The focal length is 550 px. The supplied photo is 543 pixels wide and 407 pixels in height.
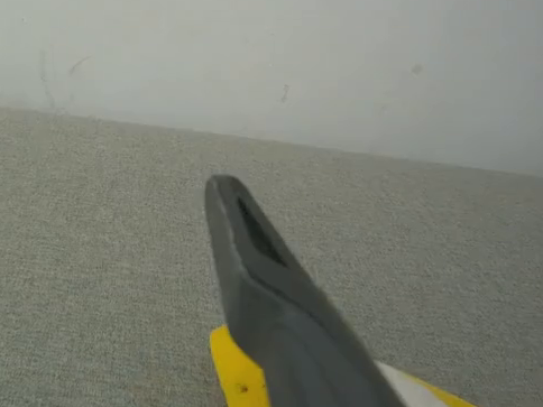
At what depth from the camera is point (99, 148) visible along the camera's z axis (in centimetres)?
41.1

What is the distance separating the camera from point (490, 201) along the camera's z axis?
0.47 m

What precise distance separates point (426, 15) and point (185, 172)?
0.32m

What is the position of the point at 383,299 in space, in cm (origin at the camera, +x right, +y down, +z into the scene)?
(5.7, 5.1, 33.7)

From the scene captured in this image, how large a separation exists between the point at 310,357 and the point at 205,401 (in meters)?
0.19

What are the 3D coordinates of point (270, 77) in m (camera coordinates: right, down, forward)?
(0.000, -0.133, 0.604)

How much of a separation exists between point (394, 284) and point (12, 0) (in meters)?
0.44

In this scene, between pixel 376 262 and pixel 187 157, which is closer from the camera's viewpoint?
pixel 376 262

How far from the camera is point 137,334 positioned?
0.885 ft

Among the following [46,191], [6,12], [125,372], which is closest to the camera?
[125,372]

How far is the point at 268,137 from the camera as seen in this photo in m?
0.65

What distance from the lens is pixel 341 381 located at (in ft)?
0.24

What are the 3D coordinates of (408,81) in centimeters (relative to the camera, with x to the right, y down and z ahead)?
(14.1, -12.9, 62.7)

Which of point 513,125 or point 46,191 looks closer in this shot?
point 46,191

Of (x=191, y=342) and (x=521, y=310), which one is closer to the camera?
(x=191, y=342)

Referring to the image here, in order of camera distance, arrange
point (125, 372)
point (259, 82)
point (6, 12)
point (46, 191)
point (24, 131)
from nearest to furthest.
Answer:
point (125, 372), point (46, 191), point (24, 131), point (6, 12), point (259, 82)

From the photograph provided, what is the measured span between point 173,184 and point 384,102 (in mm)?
327

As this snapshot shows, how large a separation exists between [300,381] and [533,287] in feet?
1.12

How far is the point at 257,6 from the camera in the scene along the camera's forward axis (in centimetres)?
55.3

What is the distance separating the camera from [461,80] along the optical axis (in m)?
0.63

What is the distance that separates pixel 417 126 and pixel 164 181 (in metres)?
0.36

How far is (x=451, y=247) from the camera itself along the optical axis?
40.1 centimetres

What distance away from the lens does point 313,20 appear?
0.57m
